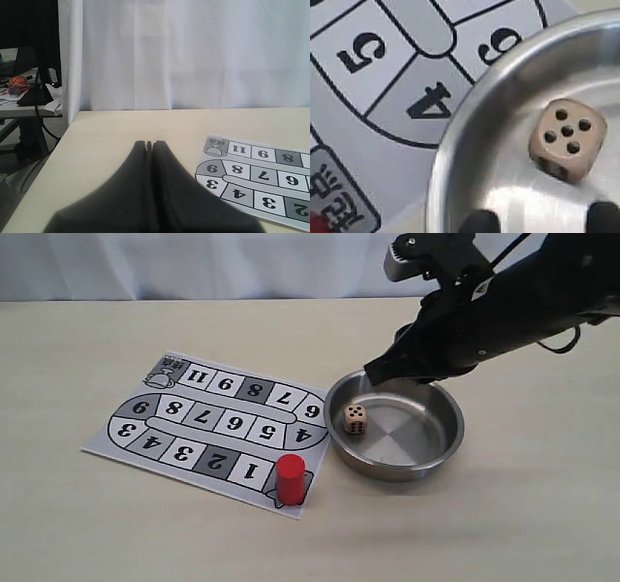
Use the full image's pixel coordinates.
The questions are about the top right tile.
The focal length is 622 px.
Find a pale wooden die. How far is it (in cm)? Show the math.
Pixel: (568, 139)
Opposite edges: (549, 174), (584, 104)
Size in pixels = √((584 - 549)² + (174 - 104)²) = 78 px
True size ≈ 3.6 cm
Distance = focal length × true size / size in pixels = 622 × 3.6 / 78 = 28.7 cm
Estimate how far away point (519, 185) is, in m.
0.29
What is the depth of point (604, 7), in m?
0.33
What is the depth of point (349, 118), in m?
0.32
